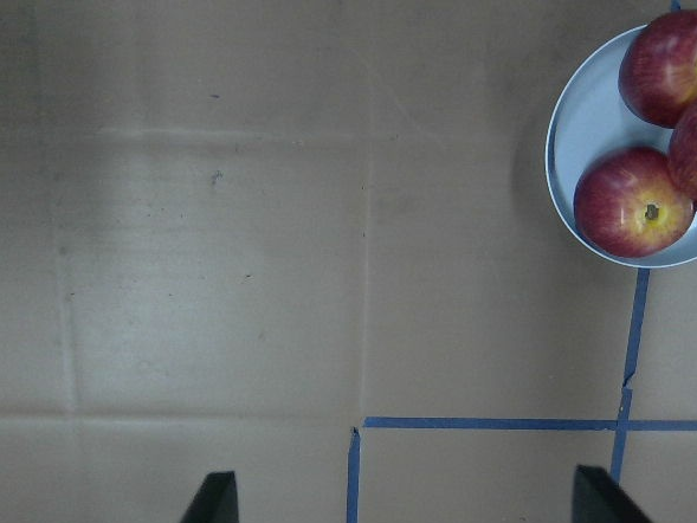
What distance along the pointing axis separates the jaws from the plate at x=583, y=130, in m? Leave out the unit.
0.281
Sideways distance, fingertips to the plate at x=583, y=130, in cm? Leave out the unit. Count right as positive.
16.1
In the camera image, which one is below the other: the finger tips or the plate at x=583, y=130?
the finger tips
